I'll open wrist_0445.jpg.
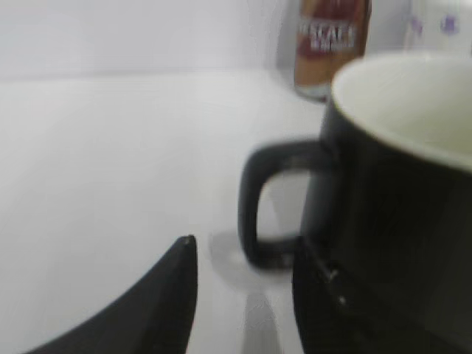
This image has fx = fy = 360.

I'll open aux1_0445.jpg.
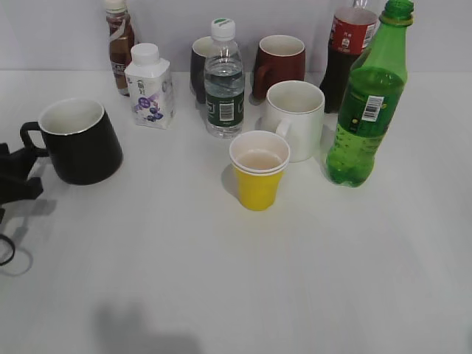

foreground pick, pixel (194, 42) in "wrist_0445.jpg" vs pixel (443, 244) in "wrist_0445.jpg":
Pixel (443, 244) in "wrist_0445.jpg".
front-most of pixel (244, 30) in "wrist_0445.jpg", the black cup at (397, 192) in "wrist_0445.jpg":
The black cup at (397, 192) in "wrist_0445.jpg".
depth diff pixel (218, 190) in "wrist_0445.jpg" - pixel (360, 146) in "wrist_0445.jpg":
0.107 m.
